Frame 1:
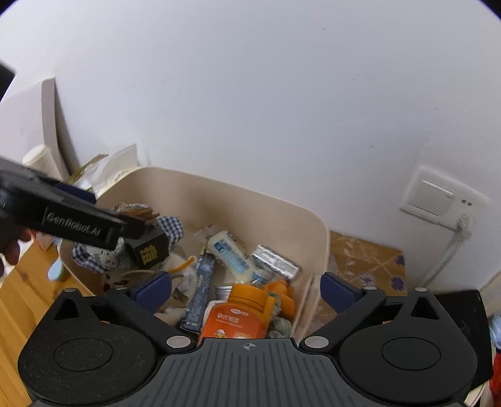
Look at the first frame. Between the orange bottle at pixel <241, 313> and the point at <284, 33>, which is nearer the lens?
the orange bottle at pixel <241, 313>
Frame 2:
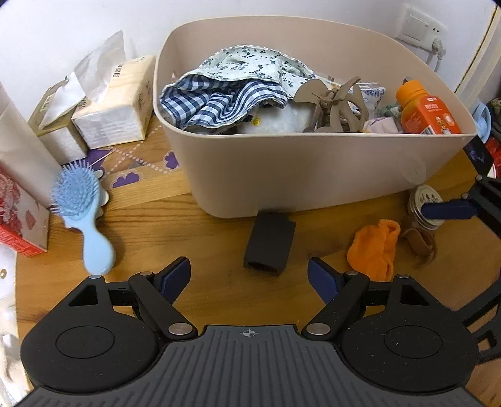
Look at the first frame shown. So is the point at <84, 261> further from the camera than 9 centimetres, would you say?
yep
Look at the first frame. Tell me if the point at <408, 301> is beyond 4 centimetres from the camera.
yep
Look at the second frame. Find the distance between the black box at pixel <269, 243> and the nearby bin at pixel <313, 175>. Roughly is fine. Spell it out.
six centimetres
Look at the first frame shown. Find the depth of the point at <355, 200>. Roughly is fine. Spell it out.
thirty-six centimetres
